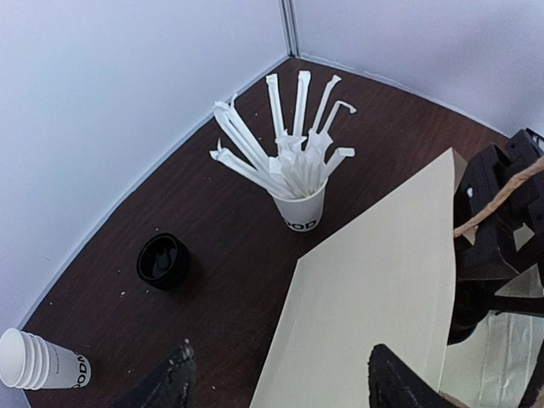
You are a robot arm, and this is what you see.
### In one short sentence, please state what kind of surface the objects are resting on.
The objects are resting on a dark brown surface.

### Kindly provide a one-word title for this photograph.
Straws

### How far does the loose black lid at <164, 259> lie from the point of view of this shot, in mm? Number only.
438

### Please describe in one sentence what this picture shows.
The picture shows a white cup filled with paper-wrapped straws, a small round black object, a stack of white cups lying on its side, and a pale flat panel beside some black equipment.

